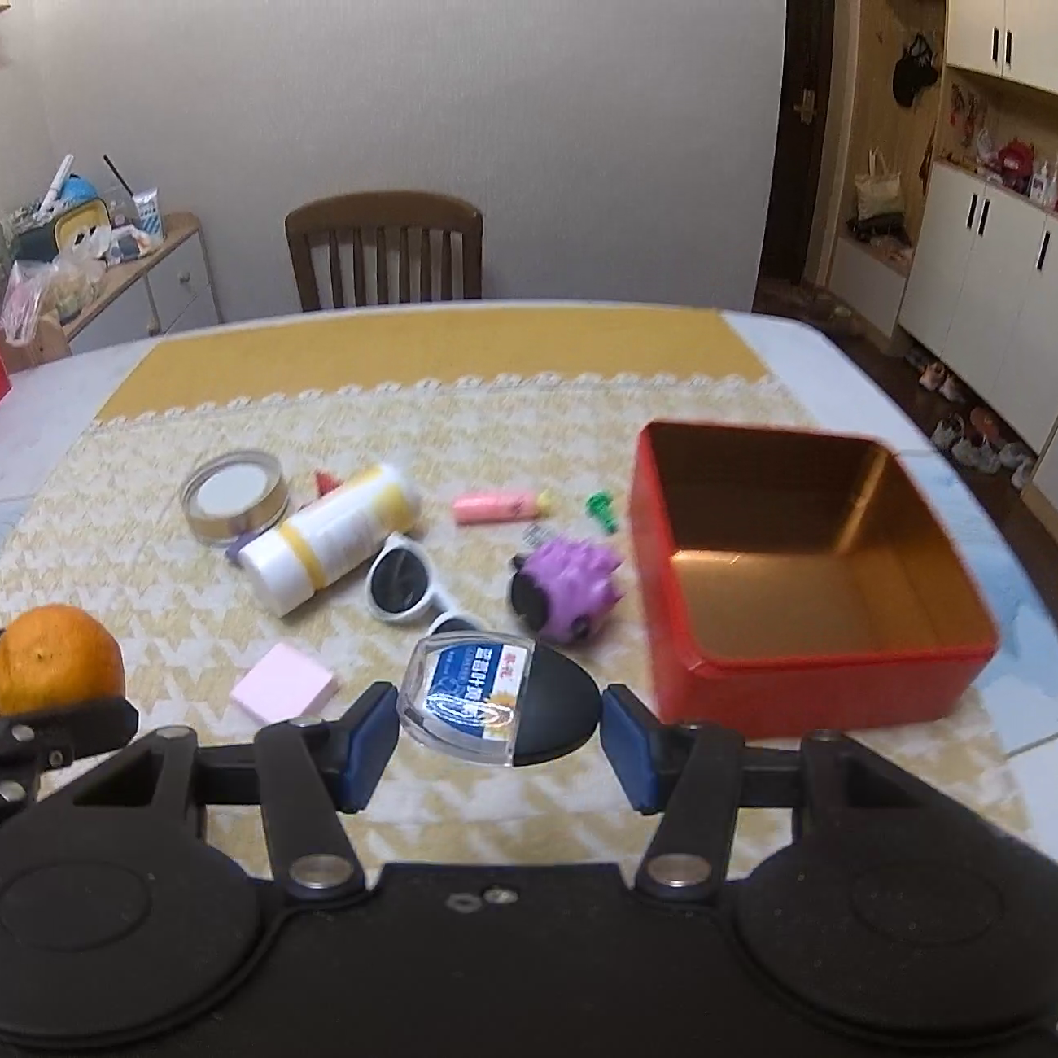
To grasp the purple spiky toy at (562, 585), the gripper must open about 5.5 centimetres.
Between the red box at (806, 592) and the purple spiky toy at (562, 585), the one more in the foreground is the purple spiky toy.
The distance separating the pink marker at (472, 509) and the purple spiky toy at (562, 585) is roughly 10.8 centimetres.
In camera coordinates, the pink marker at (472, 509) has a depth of 37.9 centimetres.
